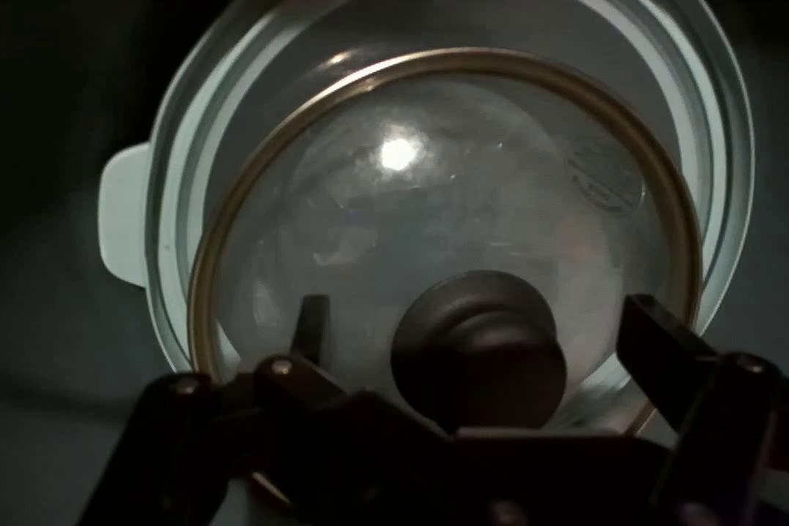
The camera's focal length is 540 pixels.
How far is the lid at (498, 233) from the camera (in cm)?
19.2
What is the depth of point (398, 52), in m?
0.17
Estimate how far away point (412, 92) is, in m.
0.17
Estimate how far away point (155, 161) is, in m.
0.17
